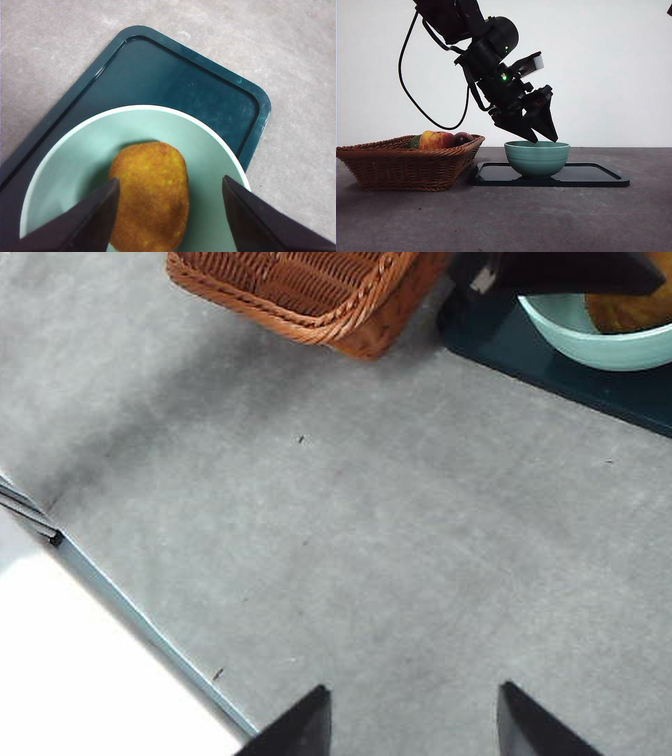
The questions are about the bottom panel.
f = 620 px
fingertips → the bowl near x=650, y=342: 23.1 cm
